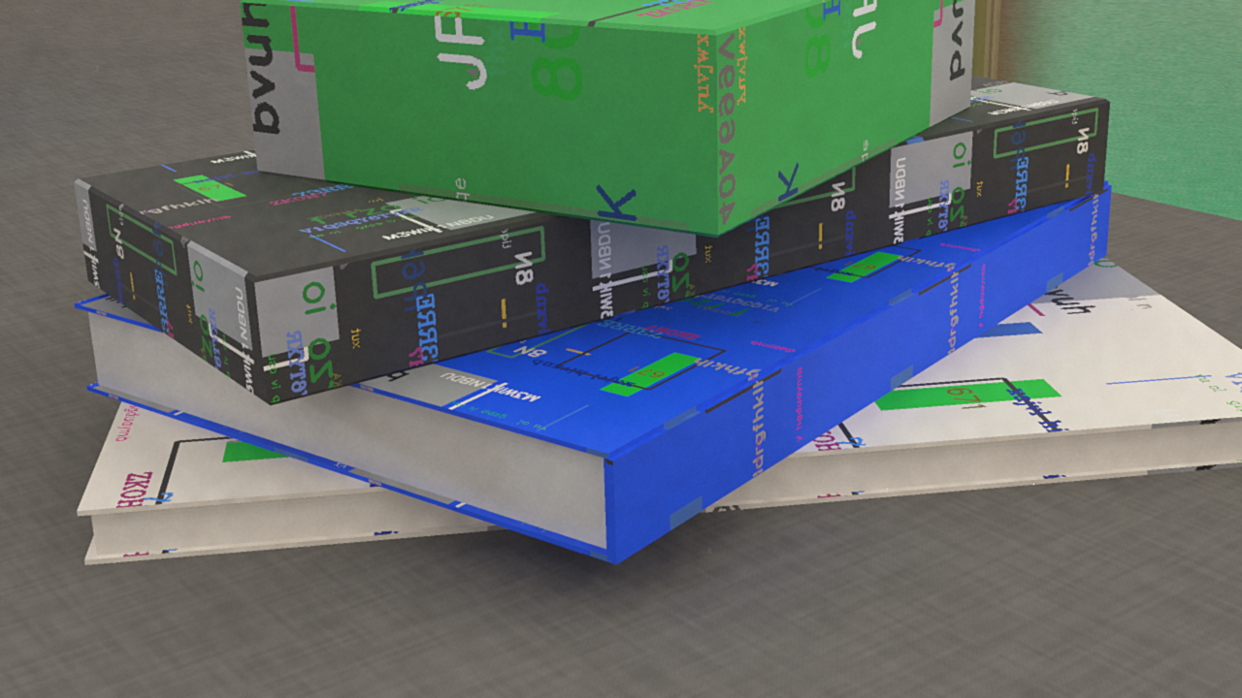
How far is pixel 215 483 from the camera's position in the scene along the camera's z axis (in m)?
0.304

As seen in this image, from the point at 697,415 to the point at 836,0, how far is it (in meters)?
0.093

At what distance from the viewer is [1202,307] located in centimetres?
41.7

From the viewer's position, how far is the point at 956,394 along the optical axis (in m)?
0.336

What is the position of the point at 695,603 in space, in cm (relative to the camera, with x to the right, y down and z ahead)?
(1.3, 4.3, 27.8)

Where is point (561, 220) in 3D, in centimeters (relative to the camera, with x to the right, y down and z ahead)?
(-1.1, -2.5, 31.1)

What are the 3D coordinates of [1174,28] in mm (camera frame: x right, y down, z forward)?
(1116, -646, 3289)

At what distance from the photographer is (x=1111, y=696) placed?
247mm

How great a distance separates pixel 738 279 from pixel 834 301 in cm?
2.2

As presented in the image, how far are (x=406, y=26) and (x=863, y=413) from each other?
0.387 feet

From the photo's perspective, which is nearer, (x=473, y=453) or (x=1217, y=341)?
(x=473, y=453)

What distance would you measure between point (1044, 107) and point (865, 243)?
6.6 cm

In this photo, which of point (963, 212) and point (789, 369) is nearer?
point (789, 369)

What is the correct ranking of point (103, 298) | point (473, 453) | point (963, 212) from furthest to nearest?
point (963, 212), point (103, 298), point (473, 453)

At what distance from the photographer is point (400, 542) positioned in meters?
0.303

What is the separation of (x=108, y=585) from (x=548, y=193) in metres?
0.107

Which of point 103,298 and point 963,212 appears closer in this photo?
point 103,298

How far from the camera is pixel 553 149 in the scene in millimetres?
305

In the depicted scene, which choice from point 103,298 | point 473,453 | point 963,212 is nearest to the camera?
point 473,453

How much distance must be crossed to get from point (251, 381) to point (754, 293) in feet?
0.351

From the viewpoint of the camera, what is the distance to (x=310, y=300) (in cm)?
28.4

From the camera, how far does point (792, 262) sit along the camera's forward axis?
13.78 inches

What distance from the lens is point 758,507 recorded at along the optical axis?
31.3 centimetres
